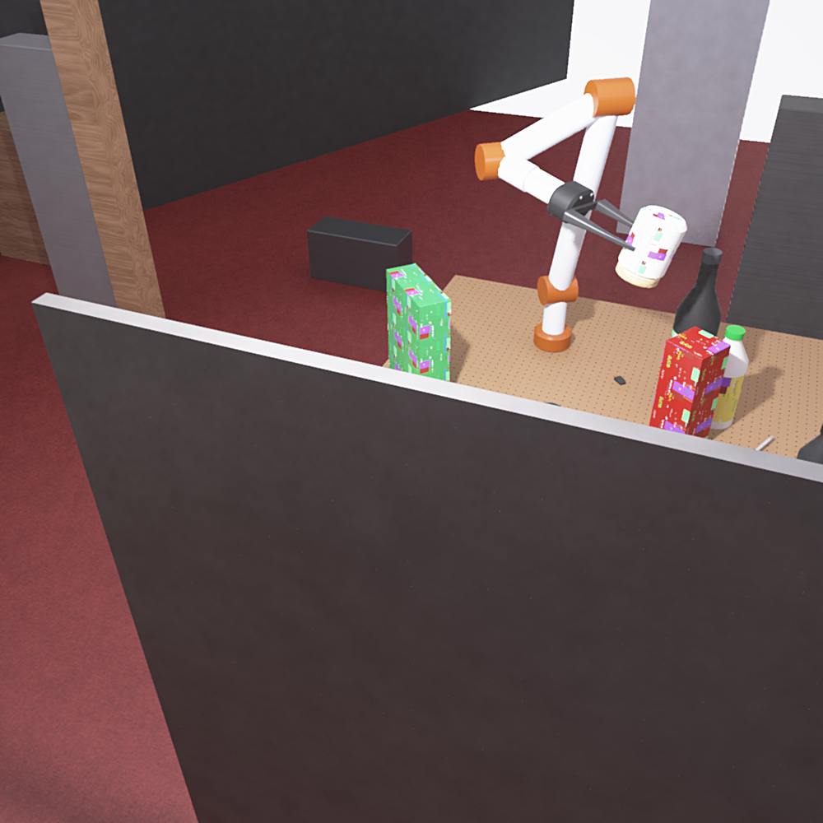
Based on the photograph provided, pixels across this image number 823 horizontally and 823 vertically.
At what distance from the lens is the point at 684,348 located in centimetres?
130.9

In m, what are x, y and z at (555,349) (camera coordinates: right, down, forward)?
(0.291, -0.126, 1.675)

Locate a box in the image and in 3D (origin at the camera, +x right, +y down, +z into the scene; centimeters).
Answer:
[417, 323], at (1.1, -15.2, 142.9)

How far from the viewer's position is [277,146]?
473.3cm

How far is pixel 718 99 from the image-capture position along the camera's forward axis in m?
3.54

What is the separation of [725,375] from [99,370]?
40.71 inches

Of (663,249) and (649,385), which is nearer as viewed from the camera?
(663,249)

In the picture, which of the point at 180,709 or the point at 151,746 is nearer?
the point at 180,709

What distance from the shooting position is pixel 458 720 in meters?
0.90

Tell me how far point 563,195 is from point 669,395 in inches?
14.69

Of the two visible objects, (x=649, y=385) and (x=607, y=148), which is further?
(x=649, y=385)

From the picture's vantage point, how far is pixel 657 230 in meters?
1.20

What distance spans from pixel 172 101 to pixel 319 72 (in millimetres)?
945

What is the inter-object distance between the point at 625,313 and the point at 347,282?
2000mm

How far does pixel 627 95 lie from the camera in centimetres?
128.3

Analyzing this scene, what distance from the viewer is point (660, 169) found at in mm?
3798

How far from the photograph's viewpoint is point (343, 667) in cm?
92.7

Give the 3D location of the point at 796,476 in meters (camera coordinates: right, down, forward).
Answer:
(0.266, 0.045, 0.572)
